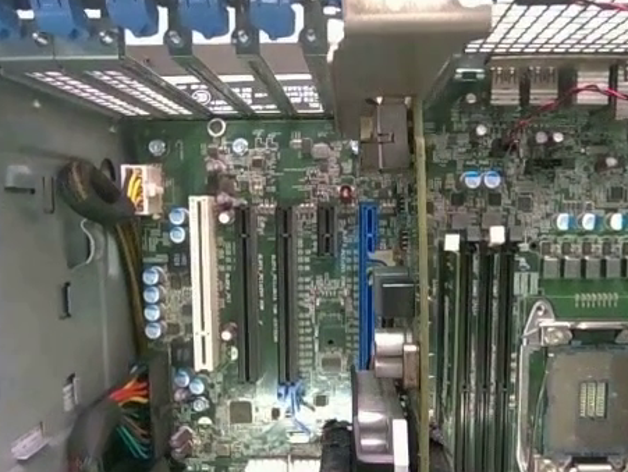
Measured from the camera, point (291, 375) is 10.8in away.
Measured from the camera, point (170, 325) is 11.1in away.
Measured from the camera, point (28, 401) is 7.9in away.
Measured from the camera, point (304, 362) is 11.0in away.
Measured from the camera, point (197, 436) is 11.2in away.
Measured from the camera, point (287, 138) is 10.9in away.
